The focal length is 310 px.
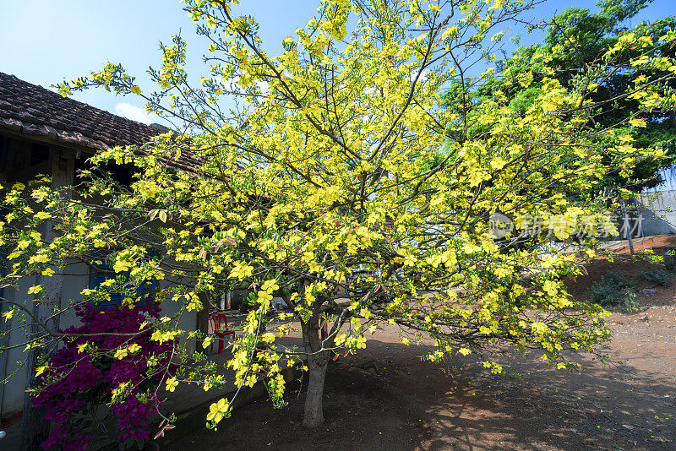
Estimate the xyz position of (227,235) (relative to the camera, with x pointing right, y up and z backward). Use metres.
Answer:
(-0.70, -0.06, -1.98)

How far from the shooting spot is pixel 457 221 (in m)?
3.71

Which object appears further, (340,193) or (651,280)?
(651,280)

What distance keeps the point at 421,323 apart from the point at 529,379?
408 cm

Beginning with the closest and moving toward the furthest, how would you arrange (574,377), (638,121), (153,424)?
1. (638,121)
2. (153,424)
3. (574,377)

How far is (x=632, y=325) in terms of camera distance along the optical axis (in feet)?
29.1

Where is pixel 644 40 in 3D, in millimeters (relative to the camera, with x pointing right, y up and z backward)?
(2646, 1595, -2703)

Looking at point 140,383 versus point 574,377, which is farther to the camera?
point 574,377

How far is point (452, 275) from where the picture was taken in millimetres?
2898

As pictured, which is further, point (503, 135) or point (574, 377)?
point (574, 377)

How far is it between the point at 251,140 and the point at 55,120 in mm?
2386

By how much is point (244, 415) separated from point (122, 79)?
14.7 feet

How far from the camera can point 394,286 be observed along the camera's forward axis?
2.99m

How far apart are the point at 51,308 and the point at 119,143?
228 cm

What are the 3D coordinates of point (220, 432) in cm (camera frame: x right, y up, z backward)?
(-156, -274, -413)

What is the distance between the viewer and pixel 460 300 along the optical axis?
3.87 metres

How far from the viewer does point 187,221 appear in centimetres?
376

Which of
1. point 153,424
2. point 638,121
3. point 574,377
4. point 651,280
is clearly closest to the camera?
point 638,121

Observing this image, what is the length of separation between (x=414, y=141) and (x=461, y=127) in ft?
2.05

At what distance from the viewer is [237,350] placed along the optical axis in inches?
101

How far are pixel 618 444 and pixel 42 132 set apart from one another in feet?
24.5

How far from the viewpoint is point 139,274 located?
2.79 meters

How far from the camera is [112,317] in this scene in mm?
3418
